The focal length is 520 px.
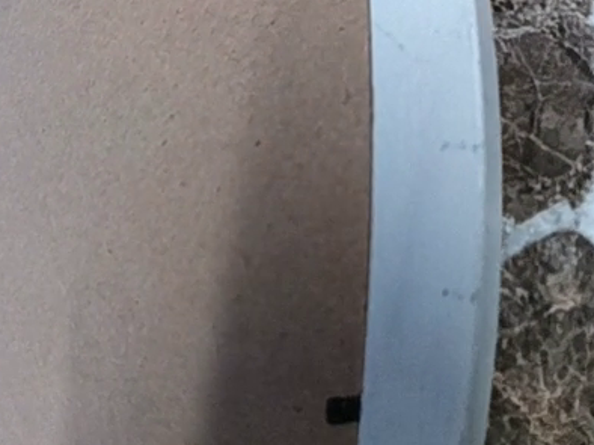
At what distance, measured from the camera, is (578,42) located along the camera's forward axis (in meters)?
0.097

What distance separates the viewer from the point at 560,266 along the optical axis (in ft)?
0.310

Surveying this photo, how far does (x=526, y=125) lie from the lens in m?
0.102

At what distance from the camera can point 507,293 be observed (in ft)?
0.327

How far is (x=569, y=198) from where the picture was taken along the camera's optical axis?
0.313 feet

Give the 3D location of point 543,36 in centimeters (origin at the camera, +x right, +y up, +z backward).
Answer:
(5.6, 4.1, -10.2)

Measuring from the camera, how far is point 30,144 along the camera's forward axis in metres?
0.137

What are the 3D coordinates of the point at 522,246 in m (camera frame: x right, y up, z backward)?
(0.046, -0.005, -0.100)

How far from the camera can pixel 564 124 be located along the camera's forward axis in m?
0.098

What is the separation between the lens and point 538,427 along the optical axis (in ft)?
0.299

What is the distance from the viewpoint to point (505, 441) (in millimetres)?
94

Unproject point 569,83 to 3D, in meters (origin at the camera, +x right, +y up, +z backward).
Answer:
(0.059, 0.029, -0.098)
